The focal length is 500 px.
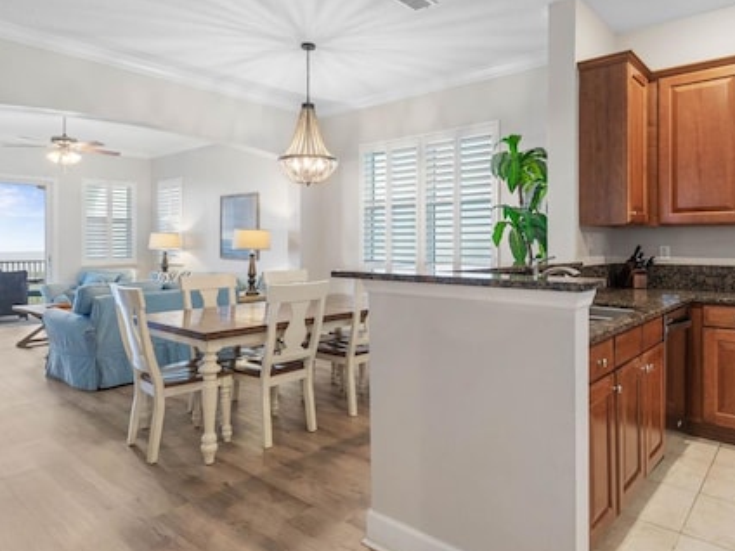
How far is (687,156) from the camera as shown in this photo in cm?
336

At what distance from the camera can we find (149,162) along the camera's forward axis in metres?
9.58

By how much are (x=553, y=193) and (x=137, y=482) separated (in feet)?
10.2

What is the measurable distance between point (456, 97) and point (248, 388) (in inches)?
138

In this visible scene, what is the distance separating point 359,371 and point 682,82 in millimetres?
3568

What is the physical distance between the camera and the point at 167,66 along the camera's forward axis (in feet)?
15.7

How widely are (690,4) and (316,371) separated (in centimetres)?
440

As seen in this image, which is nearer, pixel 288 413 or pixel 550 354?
pixel 550 354

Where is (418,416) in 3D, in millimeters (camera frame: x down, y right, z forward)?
(562, 210, 2068)

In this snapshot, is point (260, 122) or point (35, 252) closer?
point (260, 122)

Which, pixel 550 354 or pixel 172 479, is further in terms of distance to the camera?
pixel 172 479

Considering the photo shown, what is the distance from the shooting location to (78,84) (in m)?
4.36

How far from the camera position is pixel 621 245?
3.92 meters

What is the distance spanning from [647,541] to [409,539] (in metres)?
1.03

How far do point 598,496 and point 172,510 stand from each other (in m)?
1.95

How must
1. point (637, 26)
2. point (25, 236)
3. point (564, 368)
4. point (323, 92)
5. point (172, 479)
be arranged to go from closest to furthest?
point (564, 368) < point (172, 479) < point (637, 26) < point (323, 92) < point (25, 236)

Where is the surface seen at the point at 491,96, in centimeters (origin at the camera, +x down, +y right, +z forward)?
(-177, 123, 479)

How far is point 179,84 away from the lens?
505 cm

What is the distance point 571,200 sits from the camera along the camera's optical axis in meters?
3.36

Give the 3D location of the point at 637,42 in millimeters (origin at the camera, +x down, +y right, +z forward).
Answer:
(-1798, 2080, 3678)

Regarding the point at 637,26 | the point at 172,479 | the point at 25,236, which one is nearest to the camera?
the point at 172,479

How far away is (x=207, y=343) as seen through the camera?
310 cm

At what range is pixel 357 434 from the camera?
3.50 metres
